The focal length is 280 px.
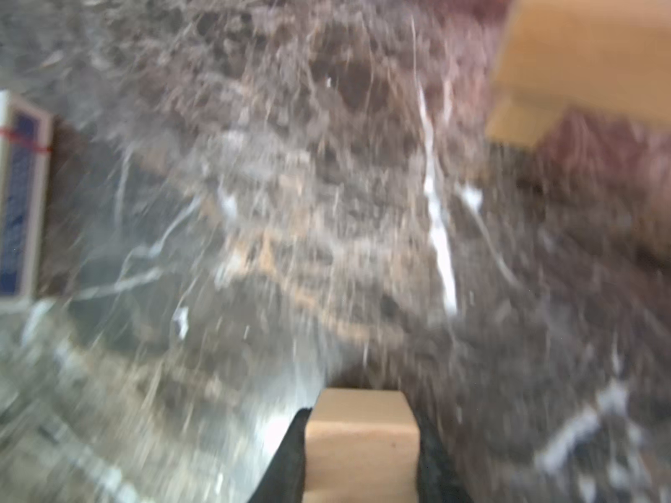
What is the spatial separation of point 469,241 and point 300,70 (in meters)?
0.100

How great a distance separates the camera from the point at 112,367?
0.129m

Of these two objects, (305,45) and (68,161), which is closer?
(305,45)

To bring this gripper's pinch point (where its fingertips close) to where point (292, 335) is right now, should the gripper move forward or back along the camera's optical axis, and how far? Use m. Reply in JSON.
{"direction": "forward", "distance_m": 0.019}

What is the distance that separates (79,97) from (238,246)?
11.4 centimetres

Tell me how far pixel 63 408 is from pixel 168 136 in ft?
0.396

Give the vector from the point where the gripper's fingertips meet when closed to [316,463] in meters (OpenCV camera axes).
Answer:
(-0.013, -0.001, -0.019)

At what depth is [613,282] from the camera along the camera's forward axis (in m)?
0.089

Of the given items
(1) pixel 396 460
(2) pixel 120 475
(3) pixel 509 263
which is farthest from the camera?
(2) pixel 120 475

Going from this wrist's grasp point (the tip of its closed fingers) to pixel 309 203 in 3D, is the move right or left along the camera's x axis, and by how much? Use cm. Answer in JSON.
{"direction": "left", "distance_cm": 1.9}

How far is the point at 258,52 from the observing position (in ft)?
0.439

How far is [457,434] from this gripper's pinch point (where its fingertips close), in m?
0.035

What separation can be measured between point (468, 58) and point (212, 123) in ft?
0.369

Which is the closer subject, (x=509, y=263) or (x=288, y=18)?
(x=509, y=263)

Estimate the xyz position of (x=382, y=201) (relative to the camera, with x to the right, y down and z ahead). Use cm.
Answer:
(1.9, -1.8, 11.2)

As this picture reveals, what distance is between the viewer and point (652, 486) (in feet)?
0.261

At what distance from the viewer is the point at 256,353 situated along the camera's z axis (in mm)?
115

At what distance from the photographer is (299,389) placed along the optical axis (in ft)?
0.358

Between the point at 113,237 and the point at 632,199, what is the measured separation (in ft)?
0.690

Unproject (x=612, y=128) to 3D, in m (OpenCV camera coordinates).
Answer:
(0.102, -0.042, 0.096)

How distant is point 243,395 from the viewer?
0.114m

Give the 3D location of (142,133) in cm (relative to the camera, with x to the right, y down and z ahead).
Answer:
(-9.0, -5.1, 14.2)

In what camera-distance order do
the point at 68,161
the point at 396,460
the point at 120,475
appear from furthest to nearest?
the point at 68,161 → the point at 120,475 → the point at 396,460

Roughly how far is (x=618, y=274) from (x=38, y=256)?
0.241 m

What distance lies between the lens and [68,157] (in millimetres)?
149

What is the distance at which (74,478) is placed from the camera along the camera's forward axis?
0.126 m

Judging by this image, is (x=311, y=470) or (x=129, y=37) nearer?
(x=311, y=470)
